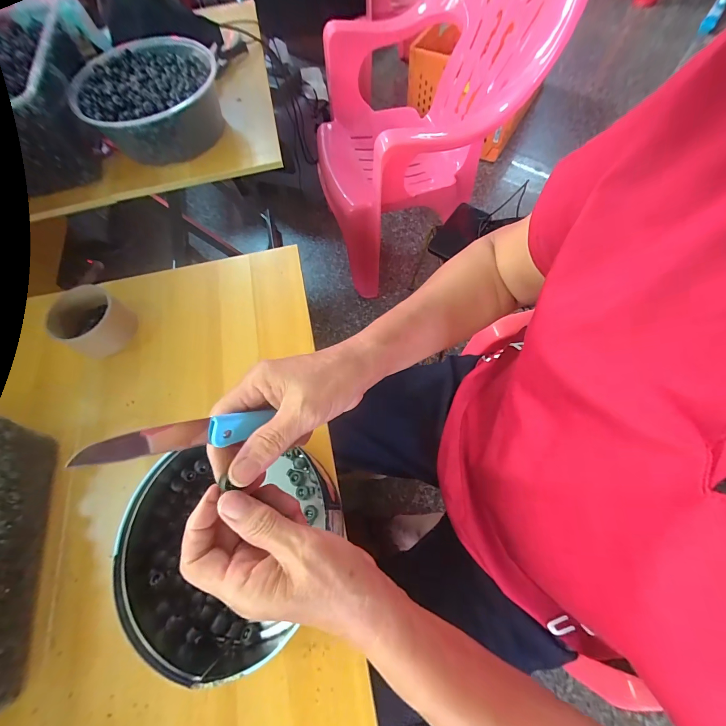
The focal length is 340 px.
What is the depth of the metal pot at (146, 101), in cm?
61.6
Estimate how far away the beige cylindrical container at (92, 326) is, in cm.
44.3
